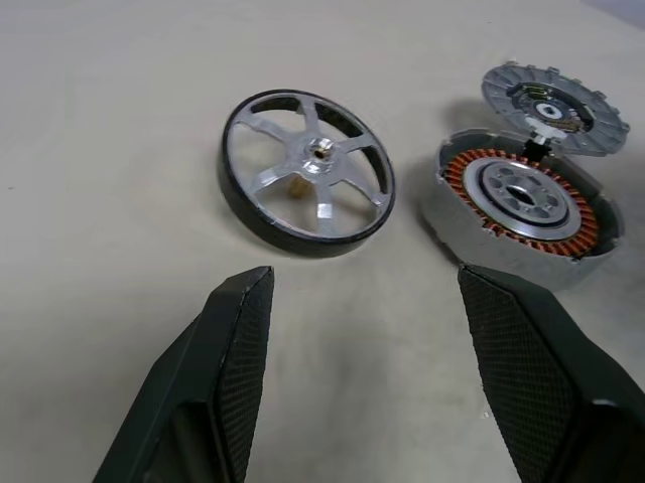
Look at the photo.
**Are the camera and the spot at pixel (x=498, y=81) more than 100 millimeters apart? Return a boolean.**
True

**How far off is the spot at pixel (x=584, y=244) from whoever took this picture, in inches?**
7.0

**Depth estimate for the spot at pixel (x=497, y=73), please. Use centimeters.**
24.3

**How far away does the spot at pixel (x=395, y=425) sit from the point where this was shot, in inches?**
5.1

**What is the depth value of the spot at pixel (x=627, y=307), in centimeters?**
19.4

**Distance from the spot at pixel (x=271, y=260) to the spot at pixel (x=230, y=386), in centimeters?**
9.4

